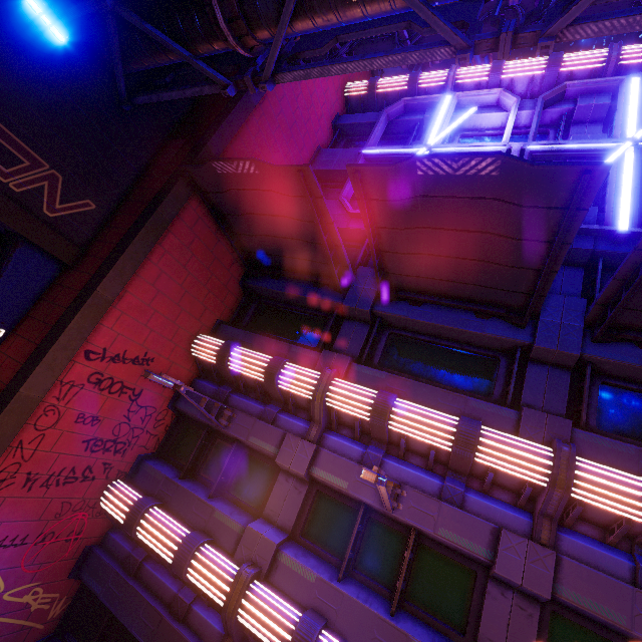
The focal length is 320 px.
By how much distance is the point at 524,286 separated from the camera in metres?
7.30

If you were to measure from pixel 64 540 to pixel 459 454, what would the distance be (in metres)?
9.86

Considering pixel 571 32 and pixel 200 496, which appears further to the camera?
pixel 200 496

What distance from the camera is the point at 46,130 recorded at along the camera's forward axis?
767cm

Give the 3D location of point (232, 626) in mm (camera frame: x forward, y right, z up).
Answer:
(6457, -1786, -6144)

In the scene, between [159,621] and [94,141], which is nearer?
[159,621]

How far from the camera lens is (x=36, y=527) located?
7.48 meters

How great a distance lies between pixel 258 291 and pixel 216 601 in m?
8.51

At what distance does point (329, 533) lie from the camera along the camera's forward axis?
7.74 m

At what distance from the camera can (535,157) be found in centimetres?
993

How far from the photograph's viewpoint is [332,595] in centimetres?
658

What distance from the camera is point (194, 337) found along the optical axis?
10.4 m

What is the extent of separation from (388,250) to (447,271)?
1538 mm

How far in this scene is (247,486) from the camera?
8891mm

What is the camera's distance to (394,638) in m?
5.98

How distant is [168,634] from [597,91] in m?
19.4

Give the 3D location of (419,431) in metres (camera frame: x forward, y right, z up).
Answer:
(7.09, 2.18, -2.45)

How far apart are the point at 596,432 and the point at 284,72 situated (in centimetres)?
1007

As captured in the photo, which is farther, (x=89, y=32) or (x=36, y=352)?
(x=89, y=32)

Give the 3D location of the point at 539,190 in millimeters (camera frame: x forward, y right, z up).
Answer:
(5215, 3544, 2127)

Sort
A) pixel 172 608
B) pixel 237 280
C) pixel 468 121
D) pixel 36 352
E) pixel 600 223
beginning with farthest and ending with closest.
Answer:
pixel 468 121
pixel 237 280
pixel 600 223
pixel 172 608
pixel 36 352

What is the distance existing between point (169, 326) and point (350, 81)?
14346 mm

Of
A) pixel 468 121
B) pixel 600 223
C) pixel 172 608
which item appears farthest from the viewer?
pixel 468 121
